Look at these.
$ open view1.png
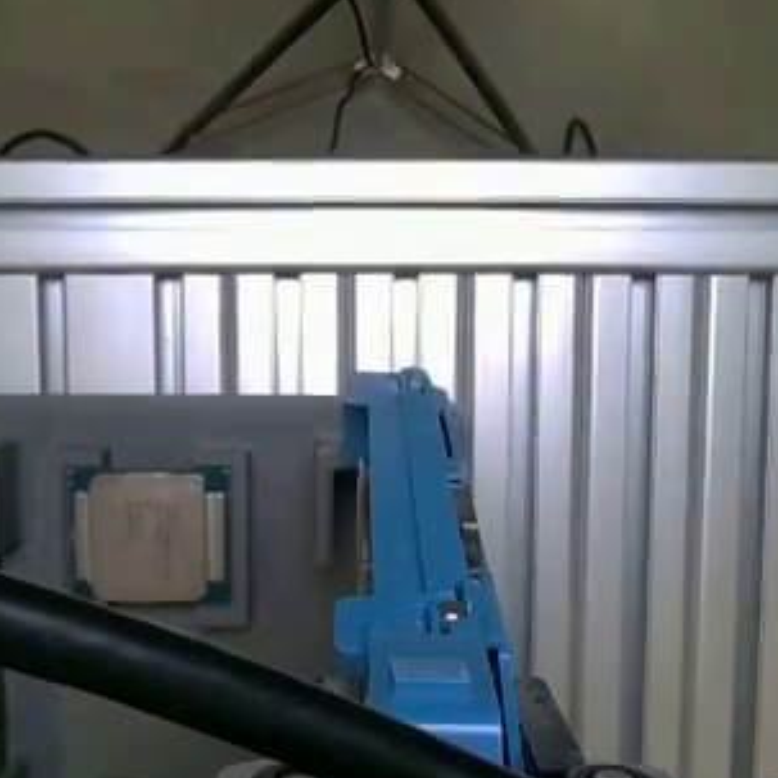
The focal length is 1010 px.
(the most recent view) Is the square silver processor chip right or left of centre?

left

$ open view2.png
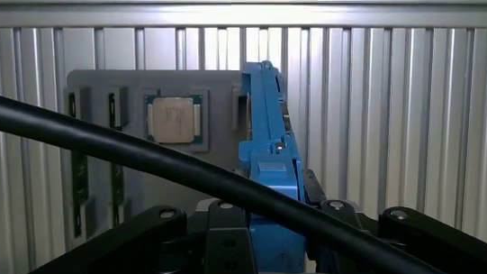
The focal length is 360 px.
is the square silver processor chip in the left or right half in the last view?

left

